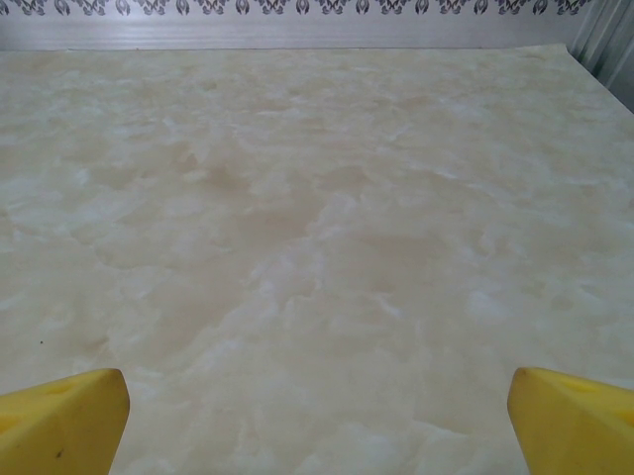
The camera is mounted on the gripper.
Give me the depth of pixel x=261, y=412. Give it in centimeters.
16.6 cm
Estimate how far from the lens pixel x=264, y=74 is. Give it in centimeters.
37.4 cm
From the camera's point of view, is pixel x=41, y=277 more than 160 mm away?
yep
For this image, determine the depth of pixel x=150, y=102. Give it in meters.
0.339 m
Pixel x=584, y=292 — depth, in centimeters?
20.7 cm
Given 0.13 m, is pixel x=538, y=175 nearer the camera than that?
nope
